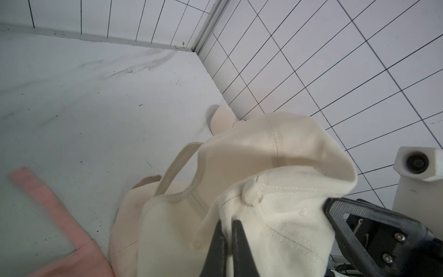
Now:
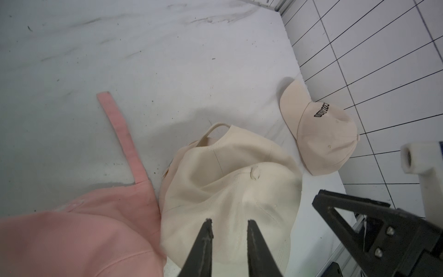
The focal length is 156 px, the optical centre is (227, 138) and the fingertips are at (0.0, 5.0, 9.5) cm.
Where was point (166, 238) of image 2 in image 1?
out of view
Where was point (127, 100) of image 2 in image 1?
[51, 169]
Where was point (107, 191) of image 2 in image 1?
[43, 270]
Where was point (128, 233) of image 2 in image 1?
out of view
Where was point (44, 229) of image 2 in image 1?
out of view
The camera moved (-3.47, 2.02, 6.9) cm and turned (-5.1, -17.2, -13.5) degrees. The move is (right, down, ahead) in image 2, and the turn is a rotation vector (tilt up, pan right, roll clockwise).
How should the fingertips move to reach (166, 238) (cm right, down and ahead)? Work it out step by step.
Match in image 1: out of view, so can't triangulate
Depth by eye ≈ 15.5 cm
Right of the camera ≈ -6.1 cm
Down from the camera ≈ 9.4 cm
Offset = (right, down, depth) - fingertips = (-6.1, 9.4, 15.5) - (0.0, 5.0, 9.5) = (-6.1, 4.4, 6.0) cm
Would closing now pinch that exact spot? no
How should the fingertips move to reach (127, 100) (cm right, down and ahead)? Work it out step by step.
Match in image 1: (51, 169)
Lens distortion: small, but non-square pixels can throw off triangulation
Depth by eye ≈ 24.6 cm
Right of the camera ≈ -15.9 cm
Down from the camera ≈ -5.6 cm
Offset = (right, down, depth) - fingertips = (-15.9, -5.6, 24.6) - (0.0, 5.0, 9.5) = (-15.9, -10.6, 15.1) cm
Would closing now pinch that exact spot? no
